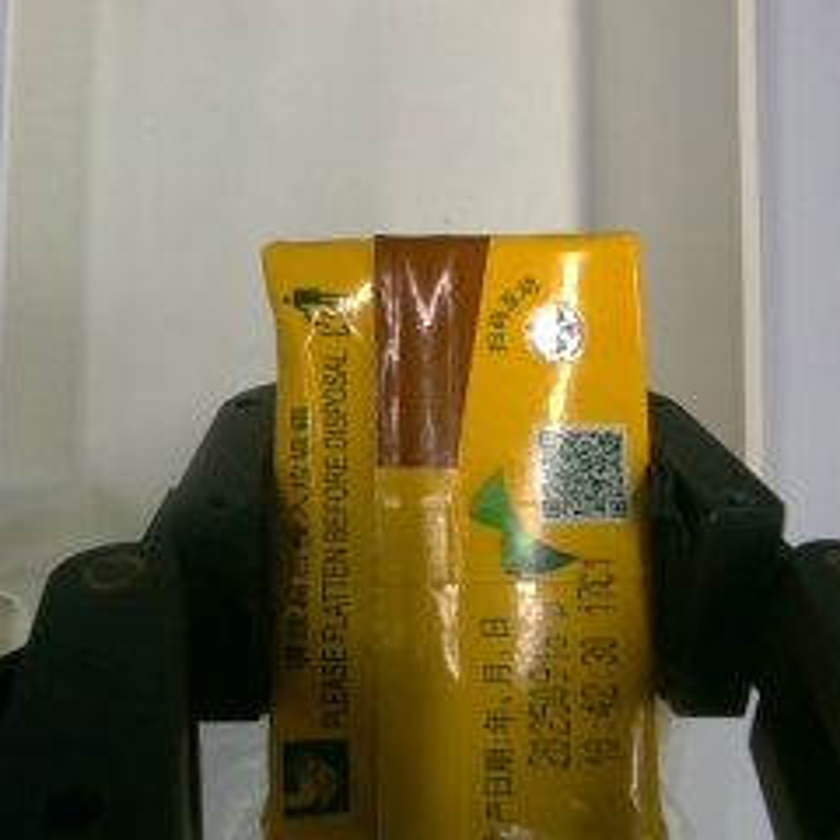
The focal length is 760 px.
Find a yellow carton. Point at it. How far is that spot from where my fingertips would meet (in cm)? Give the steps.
Where the fingertips would meet: at (461, 463), depth ≈ 11.2 cm
Yellow carton: at (460, 722), depth ≈ 7.9 cm
Ahead = object depth - fingertip depth = 7.9 - 11.2 = -3.3 cm
Right of the fingertips ≈ -0.3 cm
Down from the fingertips ≈ 2.5 cm
Total distance = sqrt(ahead^2 + right^2 + down^2) = sqrt((-3.3)^2 + (-0.3)^2 + 2.5^2) = 4.2 cm
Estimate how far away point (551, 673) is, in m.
0.080
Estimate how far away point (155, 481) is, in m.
0.251
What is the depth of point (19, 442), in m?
0.231
